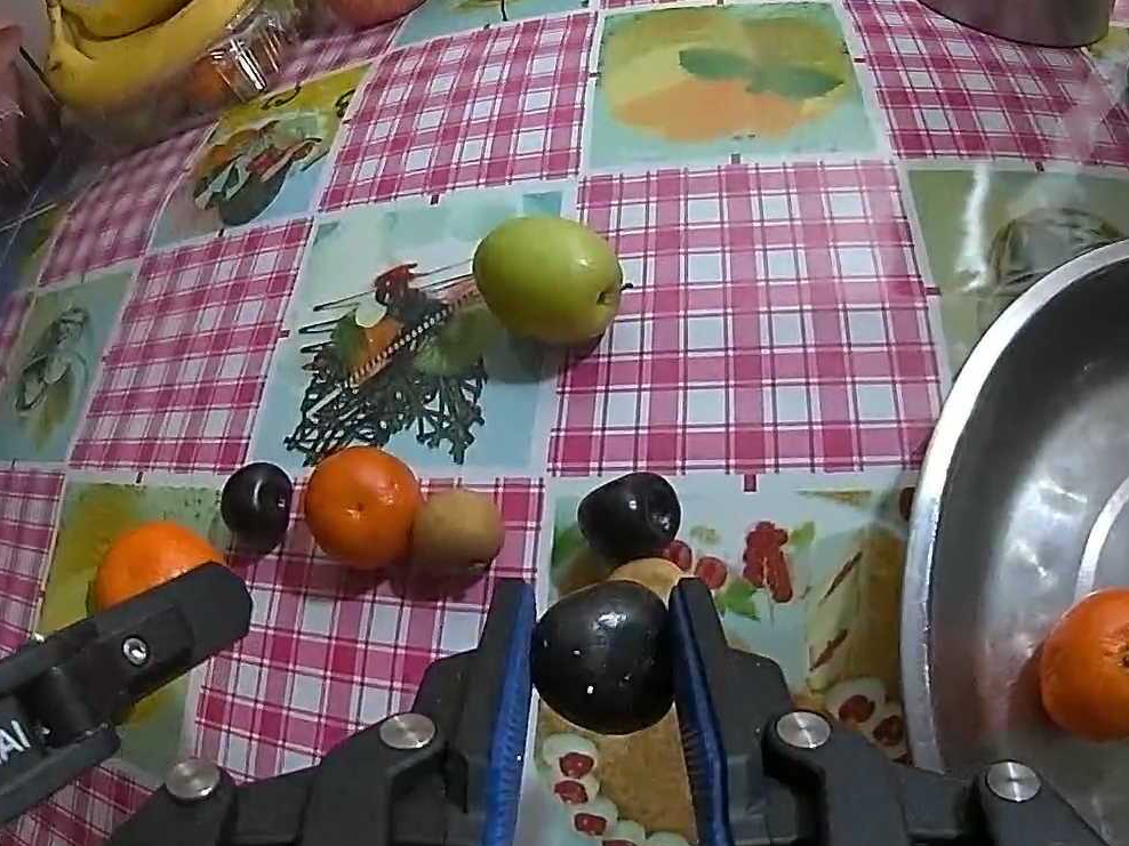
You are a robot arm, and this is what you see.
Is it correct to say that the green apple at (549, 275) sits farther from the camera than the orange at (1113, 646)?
yes

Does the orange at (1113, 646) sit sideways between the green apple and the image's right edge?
yes

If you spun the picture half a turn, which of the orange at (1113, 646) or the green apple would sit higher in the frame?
the orange

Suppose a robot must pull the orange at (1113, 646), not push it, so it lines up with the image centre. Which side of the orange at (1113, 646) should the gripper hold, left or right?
left

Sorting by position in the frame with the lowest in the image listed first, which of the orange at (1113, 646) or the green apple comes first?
the orange

